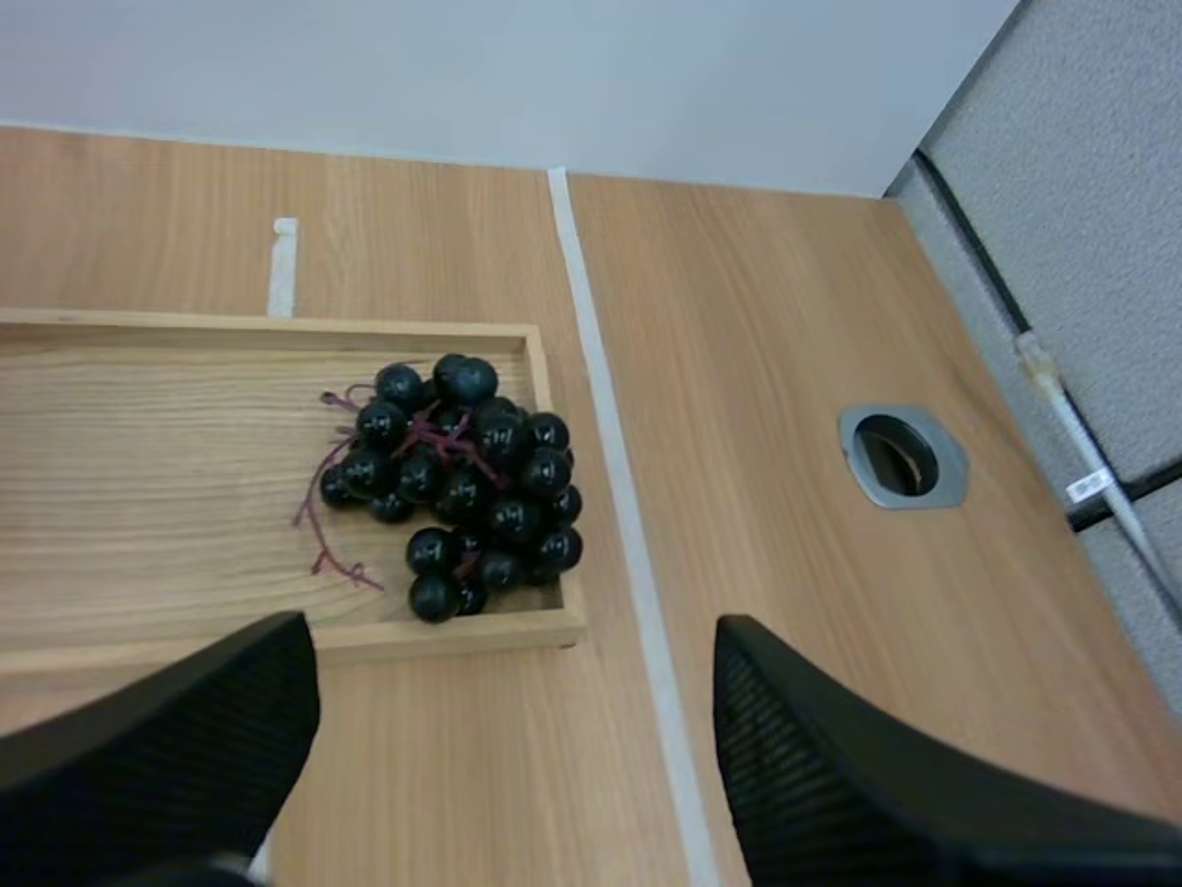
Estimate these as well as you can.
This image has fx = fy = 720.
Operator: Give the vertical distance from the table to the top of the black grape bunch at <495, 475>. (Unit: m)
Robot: around 0.070m
